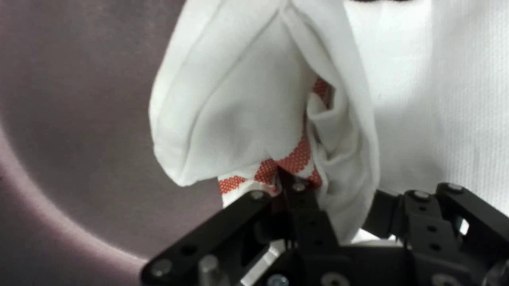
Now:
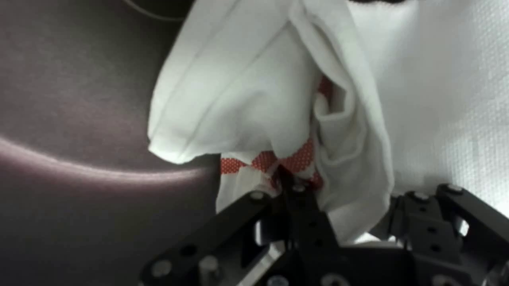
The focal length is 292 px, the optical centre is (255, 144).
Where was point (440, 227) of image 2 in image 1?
on the gripper
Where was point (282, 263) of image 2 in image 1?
on the gripper
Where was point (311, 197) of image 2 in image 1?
on the gripper
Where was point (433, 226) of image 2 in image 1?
on the gripper
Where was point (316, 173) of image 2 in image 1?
moved
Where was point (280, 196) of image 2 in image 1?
on the gripper
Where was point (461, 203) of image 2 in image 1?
on the gripper
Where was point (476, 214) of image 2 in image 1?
on the gripper
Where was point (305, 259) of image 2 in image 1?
on the gripper
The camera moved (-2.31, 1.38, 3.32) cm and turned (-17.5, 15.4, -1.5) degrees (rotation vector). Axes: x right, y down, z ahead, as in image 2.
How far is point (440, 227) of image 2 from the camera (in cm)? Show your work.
Same point in image 1: it moves with the camera, so can't triangulate
Depth ≈ 9.4 cm
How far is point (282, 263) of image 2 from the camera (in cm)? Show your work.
Same point in image 1: it moves with the camera, so can't triangulate
Depth ≈ 8.7 cm
